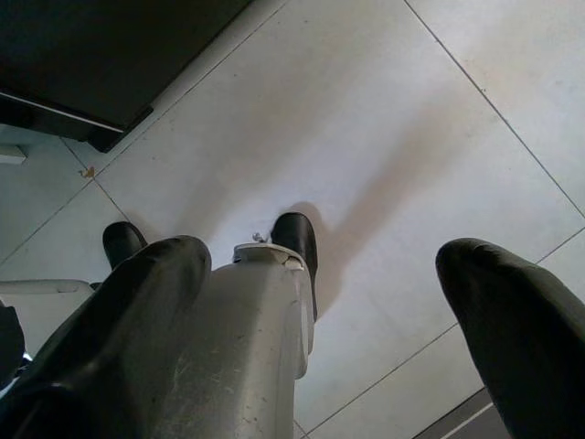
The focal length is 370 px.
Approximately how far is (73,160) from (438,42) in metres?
0.602

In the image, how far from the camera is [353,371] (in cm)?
61.7

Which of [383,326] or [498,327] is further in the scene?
[383,326]

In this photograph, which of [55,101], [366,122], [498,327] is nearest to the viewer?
[498,327]

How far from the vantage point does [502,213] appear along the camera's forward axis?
567 mm

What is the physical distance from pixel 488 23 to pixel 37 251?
806mm

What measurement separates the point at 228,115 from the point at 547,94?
0.477 metres

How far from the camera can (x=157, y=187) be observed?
0.598 meters

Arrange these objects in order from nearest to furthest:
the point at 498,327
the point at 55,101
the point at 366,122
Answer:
the point at 498,327 < the point at 55,101 < the point at 366,122

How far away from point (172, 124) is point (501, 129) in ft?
1.658

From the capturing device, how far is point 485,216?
22.37 inches

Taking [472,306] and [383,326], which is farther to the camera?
[383,326]

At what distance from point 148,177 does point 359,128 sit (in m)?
0.345

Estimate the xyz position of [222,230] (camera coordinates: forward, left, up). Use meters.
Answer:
(0.601, 0.115, -0.025)

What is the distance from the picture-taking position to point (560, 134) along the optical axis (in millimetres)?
550

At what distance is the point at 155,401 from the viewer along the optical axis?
0.071 metres

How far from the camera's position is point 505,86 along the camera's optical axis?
1.793 ft

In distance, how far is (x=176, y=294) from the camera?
8.2 centimetres

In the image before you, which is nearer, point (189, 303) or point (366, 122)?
point (189, 303)

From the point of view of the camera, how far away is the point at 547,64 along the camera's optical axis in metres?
0.539

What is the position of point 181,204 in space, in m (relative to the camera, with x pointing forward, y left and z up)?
(0.599, 0.182, 0.018)

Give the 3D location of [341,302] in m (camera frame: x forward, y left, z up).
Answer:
(0.603, -0.078, -0.142)

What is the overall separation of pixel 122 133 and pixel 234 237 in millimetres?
246
